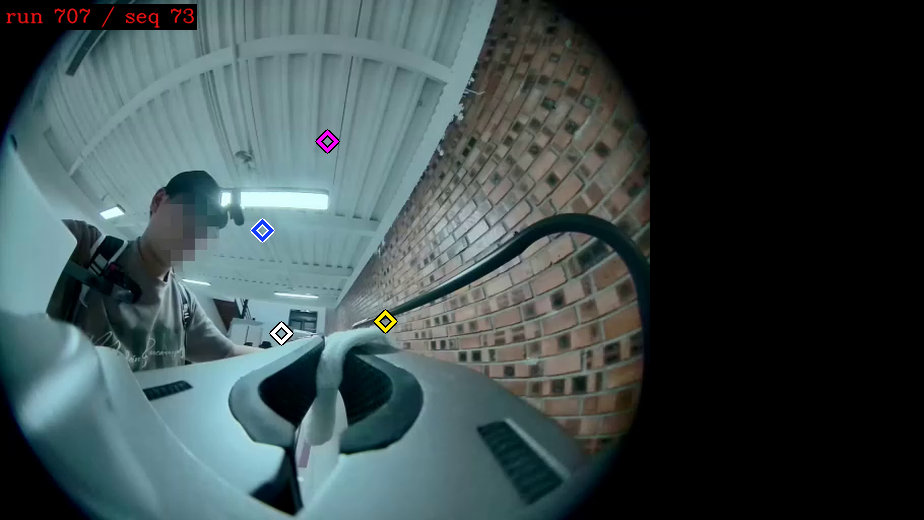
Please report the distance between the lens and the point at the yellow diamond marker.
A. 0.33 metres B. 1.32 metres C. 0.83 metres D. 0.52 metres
B.
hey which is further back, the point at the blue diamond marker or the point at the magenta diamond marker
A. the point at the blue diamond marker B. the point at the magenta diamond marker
A.
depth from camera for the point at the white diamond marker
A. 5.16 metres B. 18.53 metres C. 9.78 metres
A.
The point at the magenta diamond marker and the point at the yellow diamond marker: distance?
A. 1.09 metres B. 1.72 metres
B.
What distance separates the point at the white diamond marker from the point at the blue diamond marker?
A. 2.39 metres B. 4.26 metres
B.
